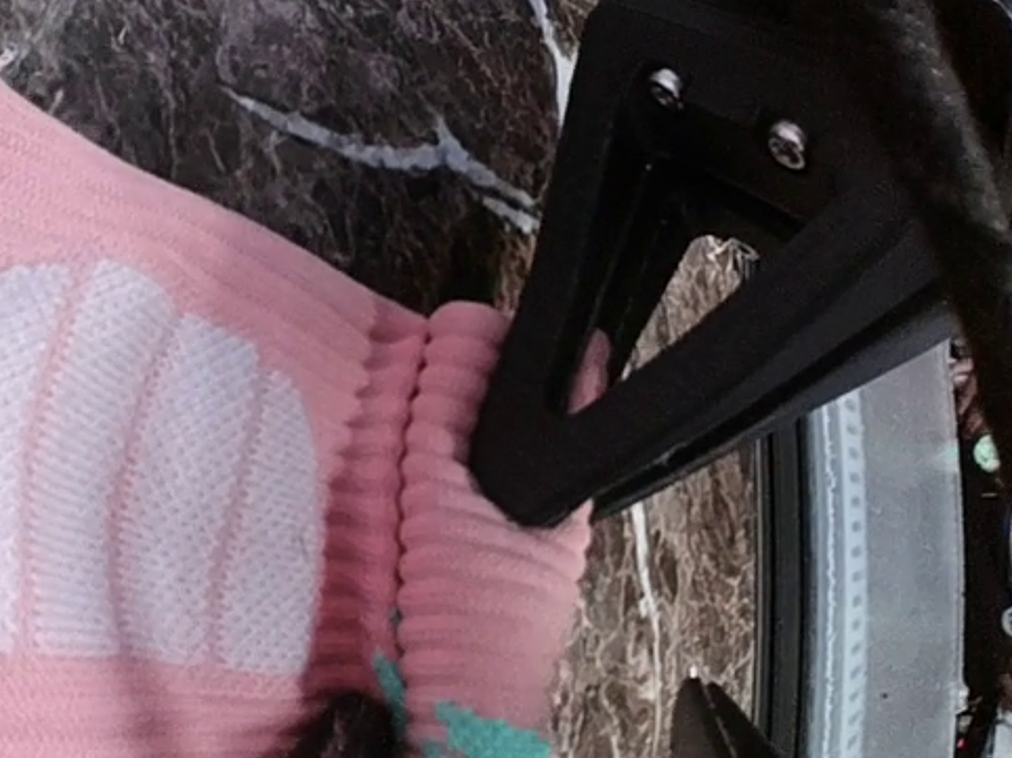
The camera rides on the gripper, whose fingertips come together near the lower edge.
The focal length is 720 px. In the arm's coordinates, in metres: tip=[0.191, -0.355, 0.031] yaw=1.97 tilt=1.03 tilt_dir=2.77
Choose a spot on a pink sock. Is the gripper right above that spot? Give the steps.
Pink sock: at (112, 465)
Where the gripper would land: (452, 705)
Error right in the image ≈ -0.054 m
Error up in the image ≈ 0.034 m
Image right, in the arm's axes = (cos(yaw), sin(yaw)) = (cos(1.97), sin(1.97)) = (-0.389, 0.921)
Image up, in the arm's axes = (-sin(yaw), cos(yaw)) = (-0.921, -0.389)
Move = error right × image right + error up × image up = -0.054 × (-0.389, 0.921) + 0.034 × (-0.921, -0.389) = (-0.010, -0.063) m
Target = tip + move = (0.191, -0.355) + (-0.010, -0.063) = (0.181, -0.418) m
Length of the move = √((-0.010)² + (-0.063)²) = 0.064 m
Lined up (within 0.02 m)? 0.064 ≥ 0.02, so no
